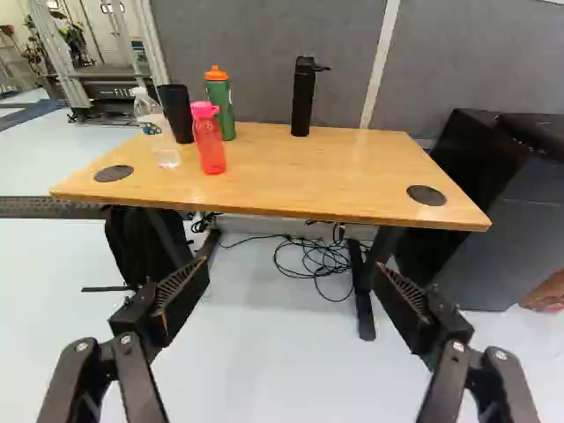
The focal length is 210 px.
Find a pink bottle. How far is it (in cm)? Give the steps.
Position in the image: (206, 128)
Endpoints: (195, 139), (220, 136)
Span in the image = sqrt((220 - 195)^2 + (139 - 136)^2) = 25 px
Real span ≈ 6.5 cm
Distance from the camera = focal length * real span / span in the image = 210 * 6.5 / 25 = 54.6 cm
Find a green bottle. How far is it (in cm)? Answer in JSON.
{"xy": [218, 88], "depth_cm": 66.4}
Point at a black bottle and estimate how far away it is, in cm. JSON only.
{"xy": [306, 66], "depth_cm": 68.4}
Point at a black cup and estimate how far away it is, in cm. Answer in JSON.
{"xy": [173, 94], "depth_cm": 63.5}
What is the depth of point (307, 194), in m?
0.536
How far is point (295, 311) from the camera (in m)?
0.940
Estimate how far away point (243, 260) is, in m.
1.147
